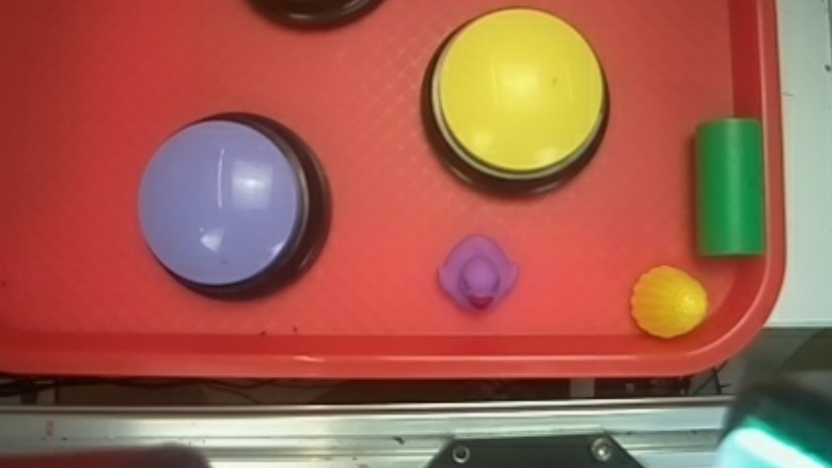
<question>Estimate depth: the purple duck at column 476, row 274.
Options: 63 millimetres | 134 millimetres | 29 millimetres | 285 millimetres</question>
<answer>285 millimetres</answer>
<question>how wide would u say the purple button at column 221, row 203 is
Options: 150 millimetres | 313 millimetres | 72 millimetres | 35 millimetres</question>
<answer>72 millimetres</answer>
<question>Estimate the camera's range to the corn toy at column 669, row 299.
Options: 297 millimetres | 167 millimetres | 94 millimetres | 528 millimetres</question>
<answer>297 millimetres</answer>
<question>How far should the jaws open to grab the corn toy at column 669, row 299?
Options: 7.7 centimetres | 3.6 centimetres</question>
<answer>3.6 centimetres</answer>
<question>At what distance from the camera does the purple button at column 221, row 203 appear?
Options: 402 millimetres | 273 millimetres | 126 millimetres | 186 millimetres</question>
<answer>273 millimetres</answer>
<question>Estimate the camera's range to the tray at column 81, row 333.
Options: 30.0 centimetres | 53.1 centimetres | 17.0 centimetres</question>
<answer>30.0 centimetres</answer>
